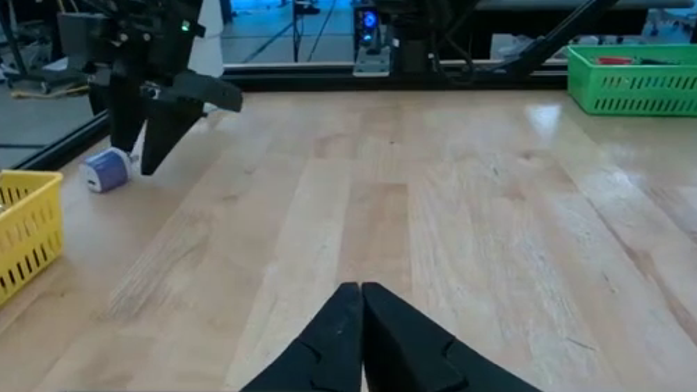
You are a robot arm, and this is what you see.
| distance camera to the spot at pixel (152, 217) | 35.1 centimeters |
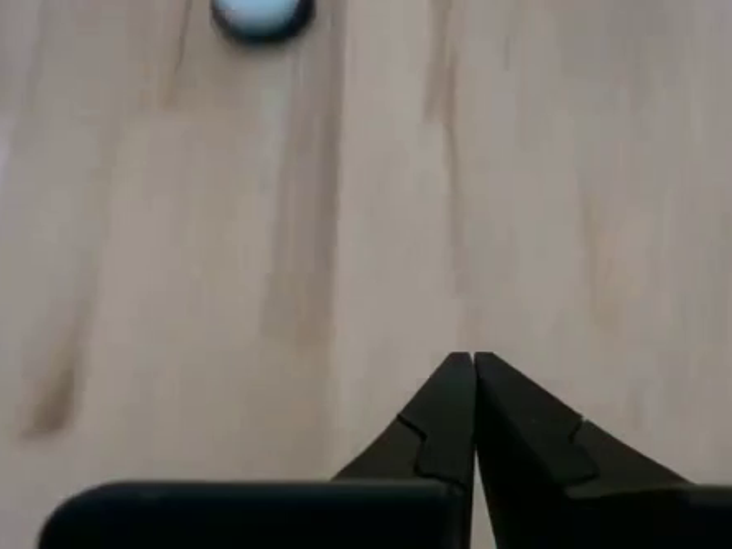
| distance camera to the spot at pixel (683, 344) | 18.2 centimeters |
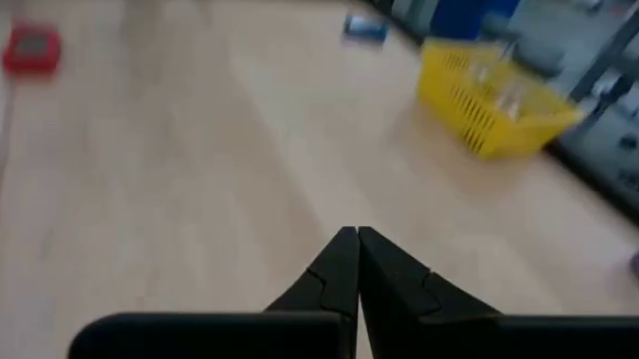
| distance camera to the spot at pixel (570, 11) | 390.7 centimeters |
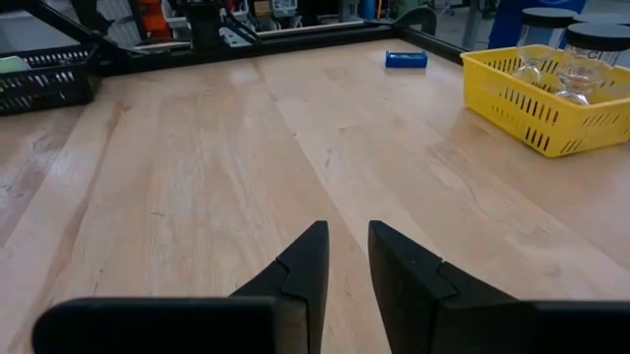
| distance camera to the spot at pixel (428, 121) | 35.0 centimeters |
